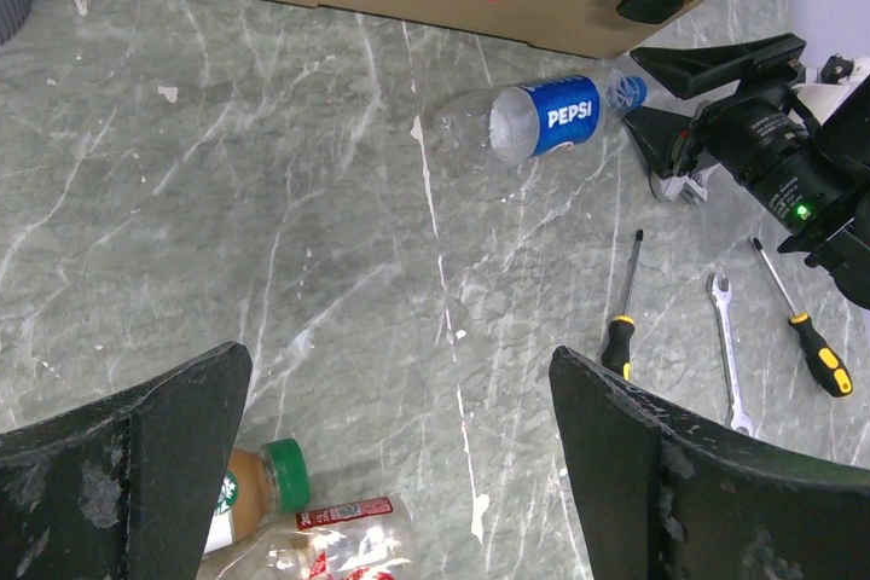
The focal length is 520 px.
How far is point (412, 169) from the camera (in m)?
0.40
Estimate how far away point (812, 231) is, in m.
0.38
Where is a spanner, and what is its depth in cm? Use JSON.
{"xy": [720, 293], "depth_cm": 53.2}
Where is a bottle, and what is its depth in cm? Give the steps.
Location: (508, 123)
Endpoints: (536, 82), (550, 149)
Apparent size = sqrt((550 - 536)^2 + (149 - 82)^2) = 68 px
Real size ≈ 5.2 cm
Distance from the camera = focal length * real size / apparent size = 520 * 5.2 / 68 = 39.8 cm
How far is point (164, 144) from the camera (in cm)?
32.8
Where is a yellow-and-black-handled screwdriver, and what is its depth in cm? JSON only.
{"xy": [828, 369], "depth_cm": 56.3}
